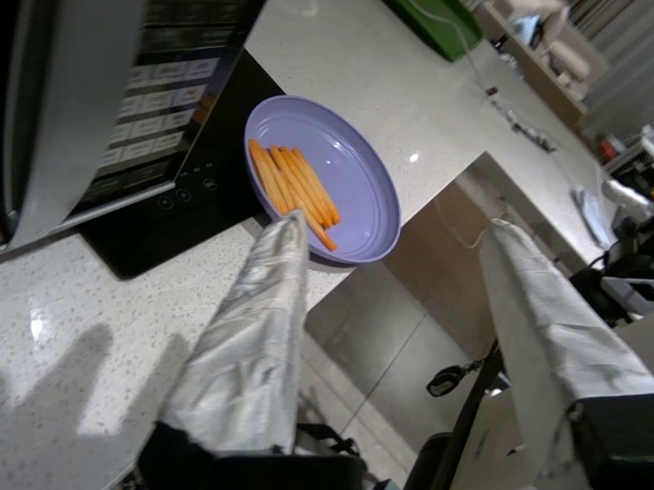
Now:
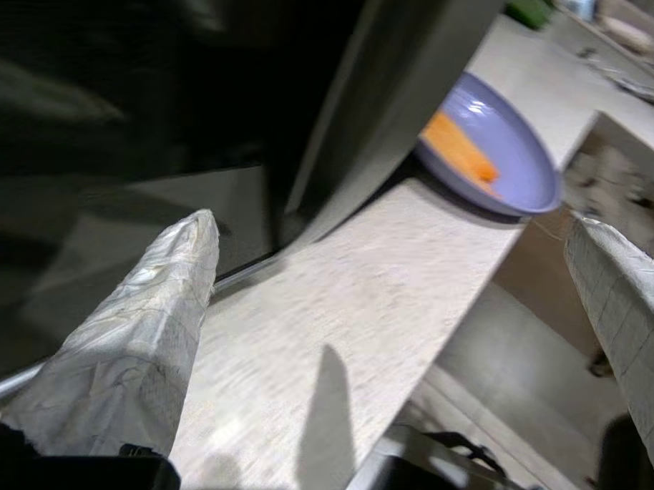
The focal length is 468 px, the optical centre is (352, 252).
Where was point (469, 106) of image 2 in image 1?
[337, 145]
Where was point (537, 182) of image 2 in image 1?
[380, 229]
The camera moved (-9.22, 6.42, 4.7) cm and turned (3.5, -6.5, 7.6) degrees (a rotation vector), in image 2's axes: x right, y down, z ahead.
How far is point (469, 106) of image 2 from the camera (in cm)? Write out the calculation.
In image 1: (337, 145)
Lens distortion: small
Corrected for the turn = (337, 145) rotated by (-3.5, 6.5, -7.6) degrees = (378, 174)
Shift in x = 378 - 469 = -91 px
Pixels from centre = 378 - 352 = 26 px
Depth = (focal length · move right - pixels from centre · move ahead) / shift = (468 · (-9.22) - 26 · 4.7) / (-91) = (-4314.96 - 122.2) / (-91) = -4437.16 / (-91) = 48.8 cm
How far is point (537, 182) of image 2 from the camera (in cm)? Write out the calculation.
In image 1: (380, 229)
Lens distortion: small
Corrected for the turn = (380, 229) rotated by (-3.5, 6.5, -7.6) degrees = (432, 250)
Shift in x = 432 - 537 = -105 px
Pixels from centre = 432 - 352 = 80 px
Depth = (focal length · move right - pixels from centre · move ahead) / shift = (468 · (-9.22) - 80 · 4.7) / (-105) = (-4314.96 - 376) / (-105) = -4690.96 / (-105) = 44.7 cm
